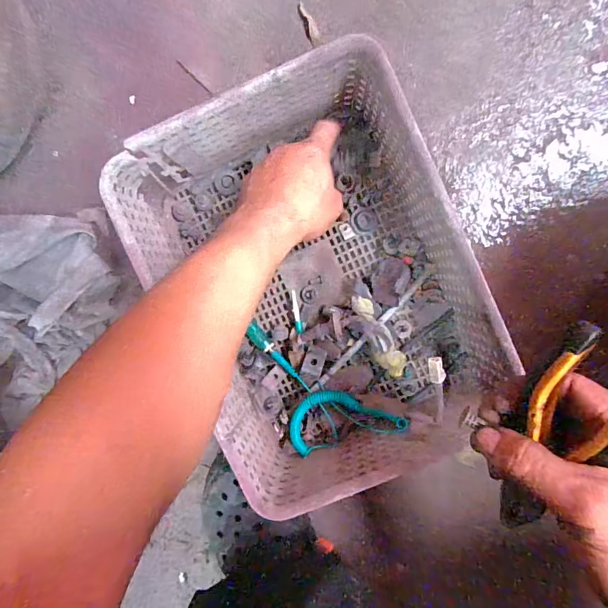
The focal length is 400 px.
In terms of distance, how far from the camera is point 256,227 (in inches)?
10.80

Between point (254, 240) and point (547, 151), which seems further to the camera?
point (547, 151)

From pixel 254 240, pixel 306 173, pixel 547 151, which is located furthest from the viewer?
pixel 547 151

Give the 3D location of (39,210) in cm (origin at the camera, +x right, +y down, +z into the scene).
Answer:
(-33.7, -11.9, 50.5)

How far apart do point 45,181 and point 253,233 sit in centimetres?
37.0

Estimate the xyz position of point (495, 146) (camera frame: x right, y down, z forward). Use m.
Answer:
(0.195, -0.161, 0.404)

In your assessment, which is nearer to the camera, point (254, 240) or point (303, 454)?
point (254, 240)

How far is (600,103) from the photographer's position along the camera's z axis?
390 millimetres

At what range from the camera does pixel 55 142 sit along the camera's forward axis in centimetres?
47.1

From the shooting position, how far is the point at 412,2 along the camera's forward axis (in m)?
0.413

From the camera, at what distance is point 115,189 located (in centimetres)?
35.4

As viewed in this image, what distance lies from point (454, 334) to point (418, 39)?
1.032 ft

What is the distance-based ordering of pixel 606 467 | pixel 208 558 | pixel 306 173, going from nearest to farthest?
1. pixel 606 467
2. pixel 306 173
3. pixel 208 558

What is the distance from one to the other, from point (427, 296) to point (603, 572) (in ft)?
0.904

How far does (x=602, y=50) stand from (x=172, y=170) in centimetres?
43.5

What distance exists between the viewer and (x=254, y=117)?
0.369 meters

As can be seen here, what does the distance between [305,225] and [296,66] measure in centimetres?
13.3

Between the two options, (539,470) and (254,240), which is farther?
(254,240)

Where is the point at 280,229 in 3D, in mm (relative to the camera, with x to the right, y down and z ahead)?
(-17, -53, 284)

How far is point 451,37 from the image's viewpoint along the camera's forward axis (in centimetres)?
41.2

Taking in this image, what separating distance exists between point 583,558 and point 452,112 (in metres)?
0.393

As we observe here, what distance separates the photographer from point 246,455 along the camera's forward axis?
1.216 ft

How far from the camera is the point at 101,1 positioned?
457 mm
